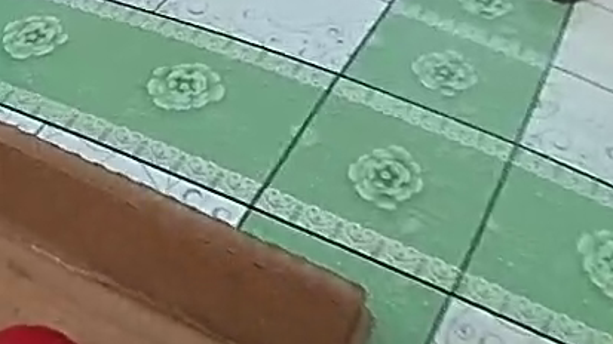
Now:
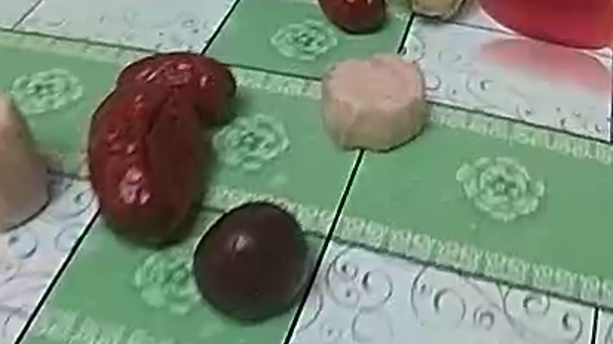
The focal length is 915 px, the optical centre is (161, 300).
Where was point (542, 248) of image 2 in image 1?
out of view
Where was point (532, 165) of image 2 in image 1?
out of view
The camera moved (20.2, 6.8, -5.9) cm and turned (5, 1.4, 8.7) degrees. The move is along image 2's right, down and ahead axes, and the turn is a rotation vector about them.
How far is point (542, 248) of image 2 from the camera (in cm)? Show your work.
In image 1: out of view, so can't triangulate
Depth by eye ≈ 20.9 cm
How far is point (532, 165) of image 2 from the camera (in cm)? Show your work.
In image 1: out of view, so can't triangulate
Depth by eye ≈ 22.7 cm
